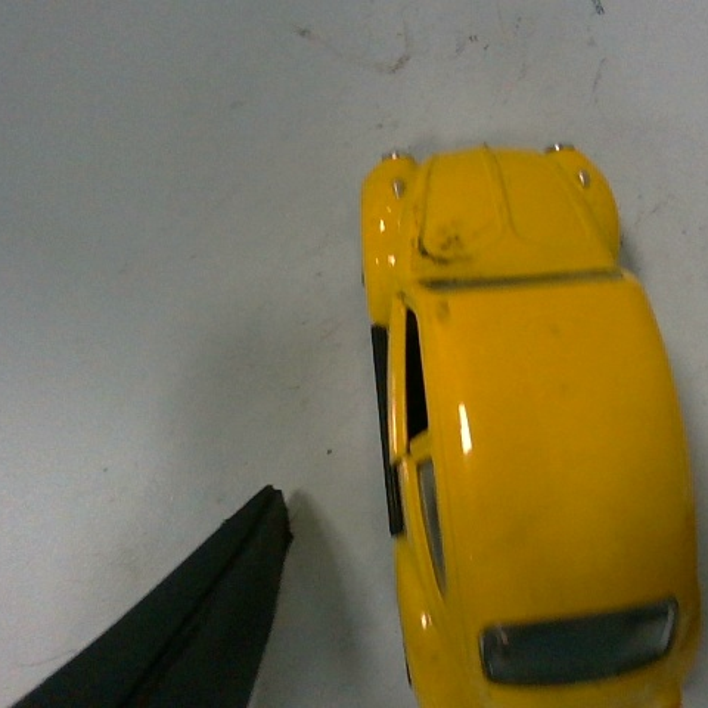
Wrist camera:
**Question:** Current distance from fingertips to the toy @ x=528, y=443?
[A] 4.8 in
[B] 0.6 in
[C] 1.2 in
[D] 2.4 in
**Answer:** [C] 1.2 in

